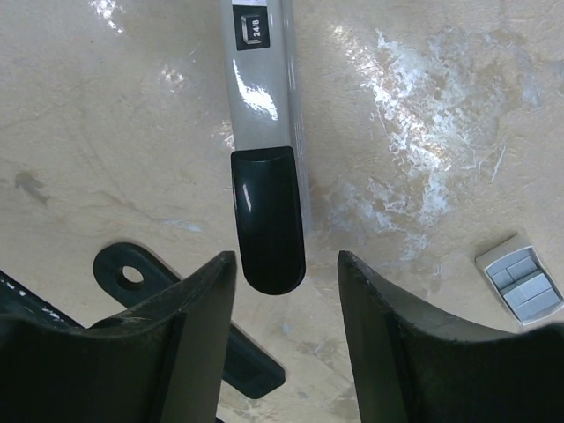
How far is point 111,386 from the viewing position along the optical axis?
2.06 inches

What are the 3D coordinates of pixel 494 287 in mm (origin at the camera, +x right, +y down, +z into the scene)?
(127, 44, 212)

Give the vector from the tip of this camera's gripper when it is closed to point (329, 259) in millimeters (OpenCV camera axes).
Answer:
(27, 9, 70)

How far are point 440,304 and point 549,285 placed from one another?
0.211 feet

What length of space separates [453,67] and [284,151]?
0.341ft

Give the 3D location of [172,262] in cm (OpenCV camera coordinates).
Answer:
(-7.5, 2.9, 22.3)

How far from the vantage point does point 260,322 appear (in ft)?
0.794

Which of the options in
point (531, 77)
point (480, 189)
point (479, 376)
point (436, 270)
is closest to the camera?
point (479, 376)

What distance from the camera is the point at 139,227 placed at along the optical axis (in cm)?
21.3

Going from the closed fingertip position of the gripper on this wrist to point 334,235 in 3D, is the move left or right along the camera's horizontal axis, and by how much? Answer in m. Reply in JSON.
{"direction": "right", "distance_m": 0.029}

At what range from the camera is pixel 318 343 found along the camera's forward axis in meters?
0.249

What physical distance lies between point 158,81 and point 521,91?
0.612 ft

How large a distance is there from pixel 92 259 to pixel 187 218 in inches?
2.88

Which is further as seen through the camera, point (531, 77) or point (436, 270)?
point (436, 270)

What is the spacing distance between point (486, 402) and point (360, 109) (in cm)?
15.9

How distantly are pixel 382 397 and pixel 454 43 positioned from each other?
0.540 feet

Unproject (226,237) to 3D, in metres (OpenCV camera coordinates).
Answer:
(-0.039, 0.013, 0.215)

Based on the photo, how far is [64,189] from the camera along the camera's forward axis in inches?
8.02

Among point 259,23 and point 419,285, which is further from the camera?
point 419,285

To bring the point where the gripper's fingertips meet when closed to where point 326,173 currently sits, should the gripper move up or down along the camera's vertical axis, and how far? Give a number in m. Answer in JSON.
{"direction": "up", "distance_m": 0.043}

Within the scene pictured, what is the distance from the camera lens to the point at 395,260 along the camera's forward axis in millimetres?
218

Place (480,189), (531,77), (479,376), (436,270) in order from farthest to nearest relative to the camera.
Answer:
(436,270)
(480,189)
(531,77)
(479,376)

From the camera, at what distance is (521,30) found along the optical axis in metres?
0.164

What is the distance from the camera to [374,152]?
19.1 cm

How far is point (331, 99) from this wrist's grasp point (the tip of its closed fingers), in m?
0.088

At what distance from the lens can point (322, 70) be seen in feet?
0.570

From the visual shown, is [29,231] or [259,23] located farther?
[29,231]
